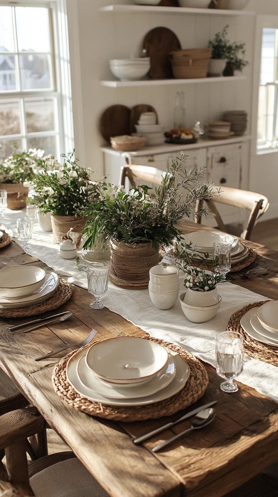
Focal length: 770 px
- the dinner plate located at (x=125, y=401) z distance from camera (feet): 5.6
- the silver spoon located at (x=194, y=426) distance from viewpoint (feet): 5.4
- the white ceramic bowl located at (x=126, y=355) camera range (feet): 6.1
- depth of the silver knife located at (x=170, y=424) (feet): 5.4
